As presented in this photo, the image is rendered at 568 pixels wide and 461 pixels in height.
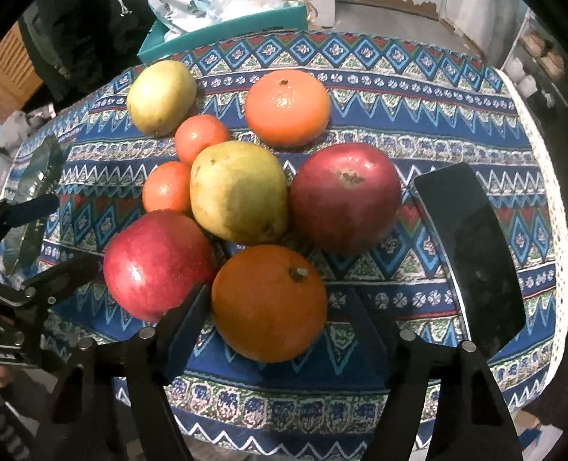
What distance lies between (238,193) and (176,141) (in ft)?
0.295

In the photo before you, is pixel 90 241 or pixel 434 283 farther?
pixel 90 241

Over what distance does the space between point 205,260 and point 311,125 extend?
11.3cm

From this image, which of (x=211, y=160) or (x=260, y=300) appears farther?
(x=211, y=160)

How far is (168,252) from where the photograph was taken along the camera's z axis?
0.347 ft

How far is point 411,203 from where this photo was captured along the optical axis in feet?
0.522

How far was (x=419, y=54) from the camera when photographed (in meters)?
0.173

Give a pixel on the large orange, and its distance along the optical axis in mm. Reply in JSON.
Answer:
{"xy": [268, 304], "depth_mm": 96}

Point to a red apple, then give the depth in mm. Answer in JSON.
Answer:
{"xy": [155, 264], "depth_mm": 100}

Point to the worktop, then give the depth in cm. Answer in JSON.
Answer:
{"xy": [419, 111], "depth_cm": 17.6}

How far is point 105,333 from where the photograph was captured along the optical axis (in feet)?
0.469

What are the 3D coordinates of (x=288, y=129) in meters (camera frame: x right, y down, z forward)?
(0.003, -0.070, 0.148)

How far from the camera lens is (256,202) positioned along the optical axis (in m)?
0.118

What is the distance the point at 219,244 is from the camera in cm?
16.3

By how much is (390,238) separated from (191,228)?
13.3cm

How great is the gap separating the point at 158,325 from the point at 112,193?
0.183 metres

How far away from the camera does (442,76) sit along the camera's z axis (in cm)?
17.2

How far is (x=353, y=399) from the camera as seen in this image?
0.367 ft

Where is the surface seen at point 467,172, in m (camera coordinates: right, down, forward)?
(0.160, -0.050, 0.148)
